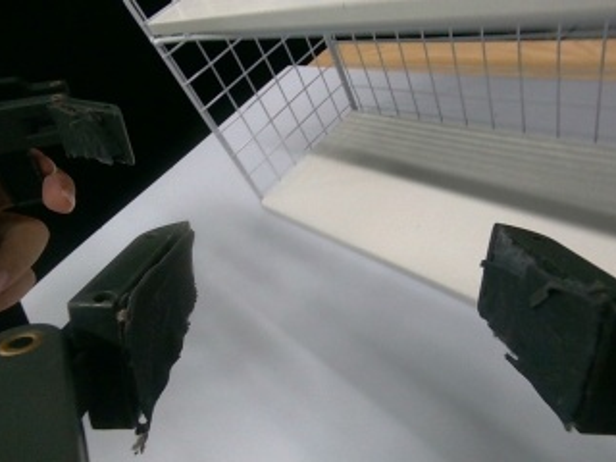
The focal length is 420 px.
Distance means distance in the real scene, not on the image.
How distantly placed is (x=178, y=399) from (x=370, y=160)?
0.261 m

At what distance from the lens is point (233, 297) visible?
0.363 m

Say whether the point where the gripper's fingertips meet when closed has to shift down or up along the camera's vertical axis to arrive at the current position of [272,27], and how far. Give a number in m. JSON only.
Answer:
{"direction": "up", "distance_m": 0.107}

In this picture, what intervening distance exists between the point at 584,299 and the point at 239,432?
0.257 m

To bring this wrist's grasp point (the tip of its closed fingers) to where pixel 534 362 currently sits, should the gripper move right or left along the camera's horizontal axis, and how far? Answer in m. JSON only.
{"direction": "right", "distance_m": 0.039}

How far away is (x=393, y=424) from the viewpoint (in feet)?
0.799

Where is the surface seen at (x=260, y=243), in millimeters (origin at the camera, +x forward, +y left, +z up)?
(397, 45, -12)

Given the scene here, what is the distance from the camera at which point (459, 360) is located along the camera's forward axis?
0.253m

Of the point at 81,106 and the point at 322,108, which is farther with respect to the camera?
the point at 322,108

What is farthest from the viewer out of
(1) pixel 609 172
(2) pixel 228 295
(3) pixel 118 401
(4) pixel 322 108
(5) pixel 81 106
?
(4) pixel 322 108

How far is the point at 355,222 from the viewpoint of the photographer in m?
0.346

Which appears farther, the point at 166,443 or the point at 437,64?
the point at 437,64

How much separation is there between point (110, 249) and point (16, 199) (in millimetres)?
312

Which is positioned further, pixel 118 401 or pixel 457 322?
pixel 457 322

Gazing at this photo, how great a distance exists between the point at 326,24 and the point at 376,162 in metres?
0.219

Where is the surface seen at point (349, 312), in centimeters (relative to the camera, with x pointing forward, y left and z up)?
(30.7, -3.0, -6.0)

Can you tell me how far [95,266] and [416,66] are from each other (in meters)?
0.450

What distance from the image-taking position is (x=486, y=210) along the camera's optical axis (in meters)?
0.301

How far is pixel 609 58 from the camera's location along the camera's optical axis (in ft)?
1.263

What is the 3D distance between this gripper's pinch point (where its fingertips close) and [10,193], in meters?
0.178

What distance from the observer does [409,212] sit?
12.98 inches

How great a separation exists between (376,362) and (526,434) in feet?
0.296

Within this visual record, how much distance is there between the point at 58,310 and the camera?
0.455m

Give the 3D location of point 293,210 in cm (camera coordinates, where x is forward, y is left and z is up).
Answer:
(38.8, 1.4, 1.9)

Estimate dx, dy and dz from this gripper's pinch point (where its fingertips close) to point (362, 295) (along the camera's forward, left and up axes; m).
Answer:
(0.199, -0.035, -0.039)

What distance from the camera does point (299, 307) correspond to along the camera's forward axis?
0.328 metres

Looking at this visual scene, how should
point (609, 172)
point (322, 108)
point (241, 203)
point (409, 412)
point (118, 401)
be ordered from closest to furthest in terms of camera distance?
point (118, 401), point (409, 412), point (609, 172), point (241, 203), point (322, 108)
